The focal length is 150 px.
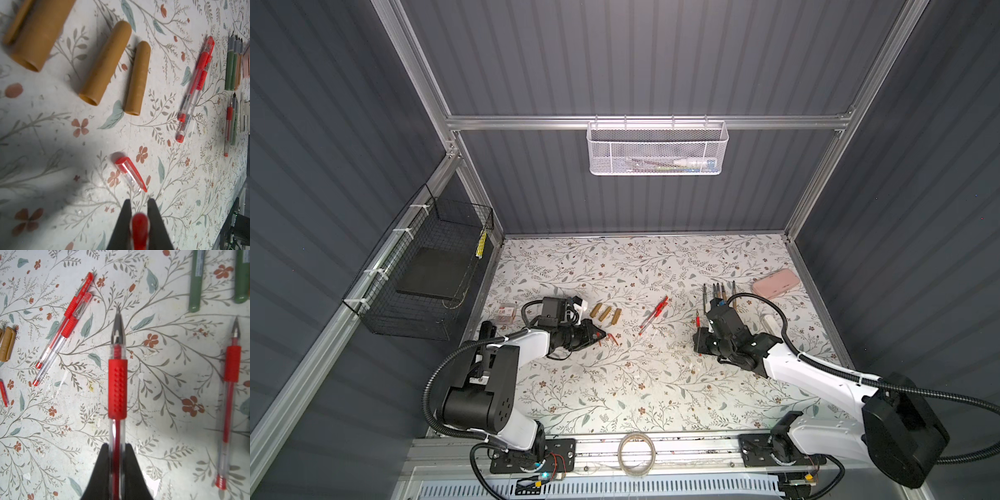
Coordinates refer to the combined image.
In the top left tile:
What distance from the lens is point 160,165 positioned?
16.5 centimetres

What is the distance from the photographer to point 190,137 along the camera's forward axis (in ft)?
0.703

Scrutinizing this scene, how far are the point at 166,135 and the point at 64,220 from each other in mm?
121

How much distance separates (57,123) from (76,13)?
0.209ft

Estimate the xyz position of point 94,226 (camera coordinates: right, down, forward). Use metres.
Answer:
(-0.022, 0.070, 0.114)

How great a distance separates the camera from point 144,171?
0.148 meters

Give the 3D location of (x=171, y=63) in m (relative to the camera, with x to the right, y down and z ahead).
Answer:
(0.055, -0.067, 0.167)

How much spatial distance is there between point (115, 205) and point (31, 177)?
0.069m

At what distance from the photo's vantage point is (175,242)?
0.665 ft

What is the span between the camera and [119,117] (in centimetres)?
12.1

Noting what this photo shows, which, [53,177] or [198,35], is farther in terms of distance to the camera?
[198,35]

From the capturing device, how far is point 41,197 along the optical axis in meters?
0.089

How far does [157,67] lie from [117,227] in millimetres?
133

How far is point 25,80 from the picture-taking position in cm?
8.0

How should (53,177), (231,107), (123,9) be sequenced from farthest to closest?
(231,107), (123,9), (53,177)

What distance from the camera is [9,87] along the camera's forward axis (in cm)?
7.6

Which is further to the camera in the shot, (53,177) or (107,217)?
(107,217)
